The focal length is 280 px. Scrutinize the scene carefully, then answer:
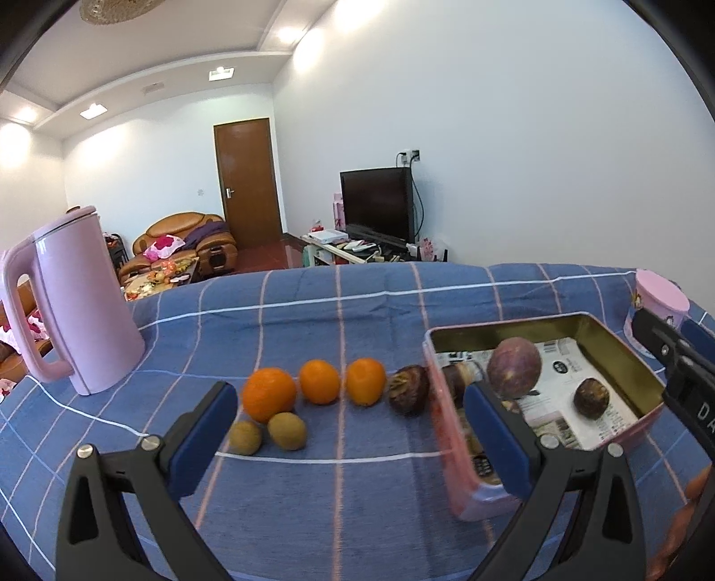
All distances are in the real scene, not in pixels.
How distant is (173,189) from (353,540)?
170.37 inches

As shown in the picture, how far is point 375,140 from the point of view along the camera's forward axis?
1.692 metres

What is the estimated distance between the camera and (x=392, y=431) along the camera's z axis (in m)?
0.188

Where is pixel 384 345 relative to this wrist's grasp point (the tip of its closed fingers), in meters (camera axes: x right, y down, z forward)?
(0.036, 0.005, 0.140)

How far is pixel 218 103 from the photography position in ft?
9.661

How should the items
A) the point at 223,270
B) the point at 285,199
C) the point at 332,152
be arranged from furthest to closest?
the point at 285,199 → the point at 223,270 → the point at 332,152

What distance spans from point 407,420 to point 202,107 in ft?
15.208

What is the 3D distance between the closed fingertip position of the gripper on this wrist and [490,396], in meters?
0.067

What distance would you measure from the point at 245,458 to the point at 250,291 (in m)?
0.199

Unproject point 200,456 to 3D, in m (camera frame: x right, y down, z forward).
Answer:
(-0.048, 0.048, 0.069)

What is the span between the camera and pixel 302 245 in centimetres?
360.4

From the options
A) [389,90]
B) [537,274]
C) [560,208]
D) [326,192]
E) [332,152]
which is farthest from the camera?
[326,192]

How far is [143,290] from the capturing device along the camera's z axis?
1.453 meters

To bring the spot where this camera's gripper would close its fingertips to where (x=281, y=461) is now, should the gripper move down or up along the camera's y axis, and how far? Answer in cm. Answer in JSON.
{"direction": "down", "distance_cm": 7.6}

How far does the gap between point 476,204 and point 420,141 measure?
53.0cm

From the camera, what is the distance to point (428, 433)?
0.598ft

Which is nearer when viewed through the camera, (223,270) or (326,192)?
(326,192)

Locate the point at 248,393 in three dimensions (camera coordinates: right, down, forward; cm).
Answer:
(-7.5, 6.5, 18.6)

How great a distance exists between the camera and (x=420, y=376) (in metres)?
0.196

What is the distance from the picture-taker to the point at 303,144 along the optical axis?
276.6 centimetres

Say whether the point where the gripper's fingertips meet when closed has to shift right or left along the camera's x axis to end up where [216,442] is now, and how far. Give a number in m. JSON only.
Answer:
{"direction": "left", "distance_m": 0.047}

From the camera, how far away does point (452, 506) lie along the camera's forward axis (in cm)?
12.5

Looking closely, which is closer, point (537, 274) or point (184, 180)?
point (537, 274)

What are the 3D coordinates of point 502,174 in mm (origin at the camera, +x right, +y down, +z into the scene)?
(690, -593, 991)

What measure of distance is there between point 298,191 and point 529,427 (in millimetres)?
3594

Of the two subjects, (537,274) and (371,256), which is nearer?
(537,274)

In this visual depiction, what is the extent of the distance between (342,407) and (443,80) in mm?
1590
